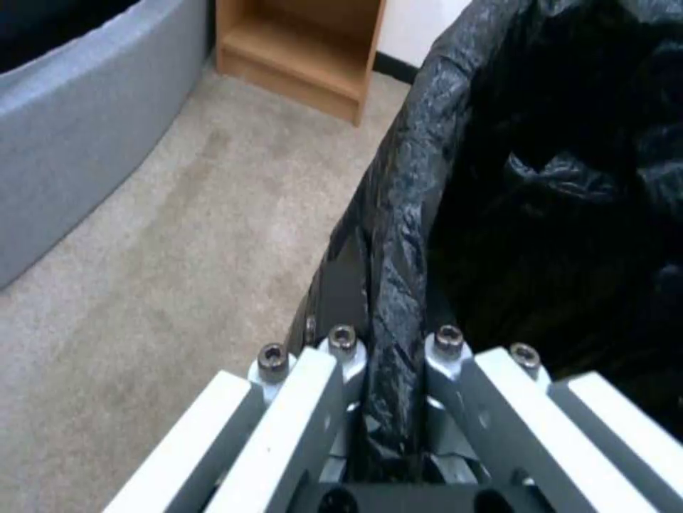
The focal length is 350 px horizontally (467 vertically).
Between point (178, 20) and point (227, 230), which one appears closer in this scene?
point (227, 230)

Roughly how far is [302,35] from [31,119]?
2.412 ft

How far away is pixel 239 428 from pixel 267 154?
74.4 centimetres

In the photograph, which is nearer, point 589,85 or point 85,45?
point 589,85

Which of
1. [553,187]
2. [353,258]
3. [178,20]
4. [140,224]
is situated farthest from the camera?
[178,20]

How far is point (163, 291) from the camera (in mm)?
531

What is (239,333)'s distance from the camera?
1.715ft

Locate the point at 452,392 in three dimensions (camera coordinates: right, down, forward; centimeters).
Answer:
(2.8, 2.7, 9.0)

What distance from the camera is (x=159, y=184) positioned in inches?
25.56

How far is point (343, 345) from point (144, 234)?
1.934 ft

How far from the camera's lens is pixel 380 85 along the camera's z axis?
111.4 centimetres

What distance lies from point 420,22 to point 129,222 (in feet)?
3.06

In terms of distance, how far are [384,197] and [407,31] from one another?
1134 mm

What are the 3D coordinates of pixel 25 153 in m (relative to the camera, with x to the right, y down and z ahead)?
(-0.414, -0.099, 0.446)

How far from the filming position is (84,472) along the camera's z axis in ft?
1.26

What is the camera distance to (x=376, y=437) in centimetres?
8.8

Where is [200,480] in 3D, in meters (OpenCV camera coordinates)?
(-0.027, 0.032, 0.066)

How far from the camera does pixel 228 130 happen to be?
0.79 meters

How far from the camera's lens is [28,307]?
0.47m

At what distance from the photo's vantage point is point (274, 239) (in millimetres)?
644

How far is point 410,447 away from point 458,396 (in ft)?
0.05

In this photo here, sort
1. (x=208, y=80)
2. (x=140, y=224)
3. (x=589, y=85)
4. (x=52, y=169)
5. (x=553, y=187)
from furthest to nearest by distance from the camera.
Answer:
(x=208, y=80) > (x=140, y=224) > (x=52, y=169) > (x=553, y=187) > (x=589, y=85)

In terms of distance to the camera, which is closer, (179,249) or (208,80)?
(179,249)
